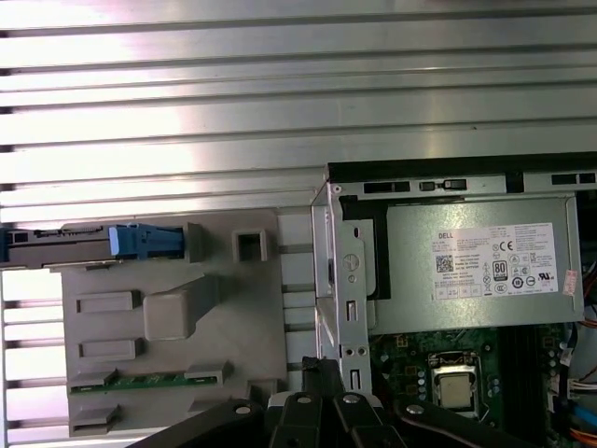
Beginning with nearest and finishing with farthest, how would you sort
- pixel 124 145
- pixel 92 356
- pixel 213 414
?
pixel 213 414
pixel 92 356
pixel 124 145

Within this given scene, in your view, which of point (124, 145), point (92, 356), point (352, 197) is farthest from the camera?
point (124, 145)

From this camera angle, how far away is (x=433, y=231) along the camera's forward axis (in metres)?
0.222

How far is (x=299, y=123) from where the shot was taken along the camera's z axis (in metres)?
0.382

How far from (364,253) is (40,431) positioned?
1.260ft

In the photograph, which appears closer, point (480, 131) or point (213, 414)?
point (213, 414)

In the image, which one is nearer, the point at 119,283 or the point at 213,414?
the point at 213,414

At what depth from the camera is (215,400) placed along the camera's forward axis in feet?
1.184

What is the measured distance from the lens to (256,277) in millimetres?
370

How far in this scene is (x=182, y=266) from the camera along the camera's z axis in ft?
1.205

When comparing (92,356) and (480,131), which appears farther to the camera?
(480,131)

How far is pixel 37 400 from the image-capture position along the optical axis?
366mm

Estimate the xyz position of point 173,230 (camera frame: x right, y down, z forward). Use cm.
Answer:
(-10.9, 0.1, 32.1)

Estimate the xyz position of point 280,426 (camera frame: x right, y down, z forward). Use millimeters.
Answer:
(-5, 49, 91)

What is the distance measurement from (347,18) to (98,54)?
0.262 meters

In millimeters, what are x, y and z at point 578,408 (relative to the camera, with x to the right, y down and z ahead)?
(258, 166, 336)

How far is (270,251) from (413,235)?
18.0cm

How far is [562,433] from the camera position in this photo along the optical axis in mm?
348

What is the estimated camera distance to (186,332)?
0.754ft

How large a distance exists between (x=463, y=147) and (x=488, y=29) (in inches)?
5.13

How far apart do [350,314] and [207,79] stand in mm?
295

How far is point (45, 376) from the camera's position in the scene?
0.367 m

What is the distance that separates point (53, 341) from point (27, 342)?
0.026 metres
